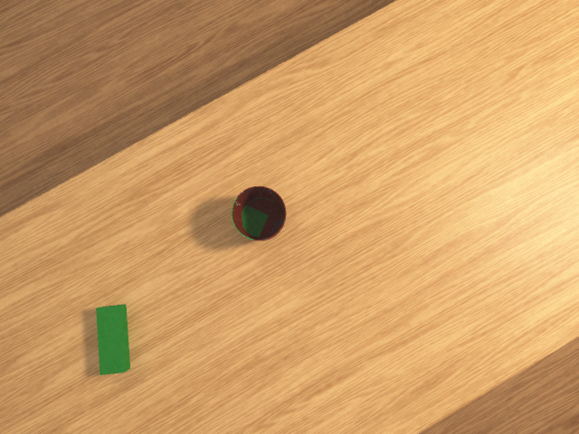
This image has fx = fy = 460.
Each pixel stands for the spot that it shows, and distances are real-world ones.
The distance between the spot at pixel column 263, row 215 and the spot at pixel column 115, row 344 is 243 mm.
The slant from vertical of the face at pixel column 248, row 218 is 90 deg.
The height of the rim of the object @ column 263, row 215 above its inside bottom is 54 mm.
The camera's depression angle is 84 deg.
